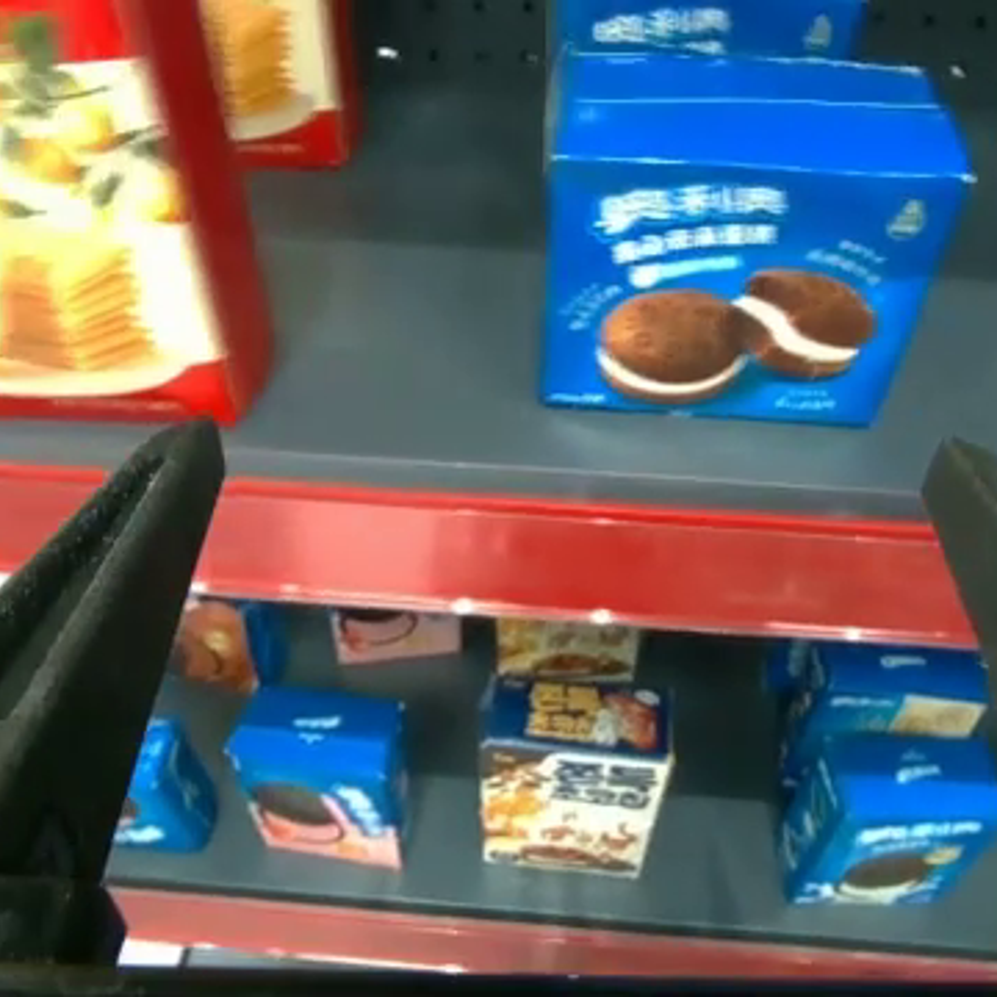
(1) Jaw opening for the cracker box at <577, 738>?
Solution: I'd put it at 10.6 centimeters.
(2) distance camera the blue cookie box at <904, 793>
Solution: 51.0 centimeters from the camera.
